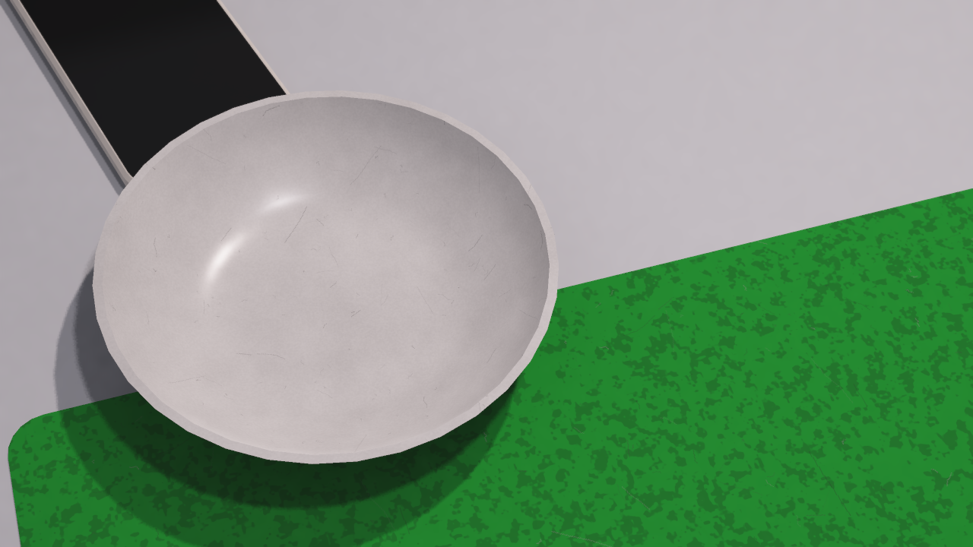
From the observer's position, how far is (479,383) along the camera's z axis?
0.44 meters

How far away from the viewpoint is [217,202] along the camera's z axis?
48.1 centimetres

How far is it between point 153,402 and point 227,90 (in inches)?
5.97

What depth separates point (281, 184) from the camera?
19.32 inches

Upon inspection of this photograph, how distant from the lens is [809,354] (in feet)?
1.55

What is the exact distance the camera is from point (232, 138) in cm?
48.3

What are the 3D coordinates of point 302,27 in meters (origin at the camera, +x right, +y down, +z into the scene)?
(-0.073, -0.098, 0.553)

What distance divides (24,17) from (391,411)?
0.23 m

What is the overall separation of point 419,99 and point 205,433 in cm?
17.9

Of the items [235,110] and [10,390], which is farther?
[235,110]

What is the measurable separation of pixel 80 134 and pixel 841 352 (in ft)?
0.94

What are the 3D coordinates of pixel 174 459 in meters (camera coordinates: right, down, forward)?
(-0.098, 0.058, 0.437)

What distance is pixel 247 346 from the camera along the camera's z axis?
0.46m

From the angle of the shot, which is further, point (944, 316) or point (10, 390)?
point (944, 316)

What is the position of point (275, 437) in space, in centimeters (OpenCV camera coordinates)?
(-6.5, 5.0, 42.6)

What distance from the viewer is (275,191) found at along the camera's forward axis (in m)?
0.49

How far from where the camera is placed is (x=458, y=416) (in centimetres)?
41.4

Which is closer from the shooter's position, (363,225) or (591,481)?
(591,481)

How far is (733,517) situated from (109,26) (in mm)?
299

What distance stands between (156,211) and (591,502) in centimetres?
17.4

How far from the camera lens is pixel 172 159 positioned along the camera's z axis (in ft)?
1.54
